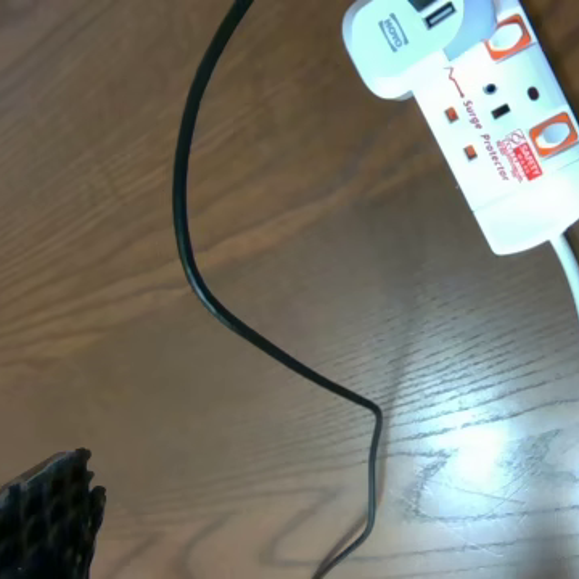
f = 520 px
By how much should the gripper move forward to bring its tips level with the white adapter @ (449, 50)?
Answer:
19.0 centimetres.
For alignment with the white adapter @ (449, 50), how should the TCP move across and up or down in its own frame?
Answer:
5.3 centimetres right, then 7.1 centimetres up.
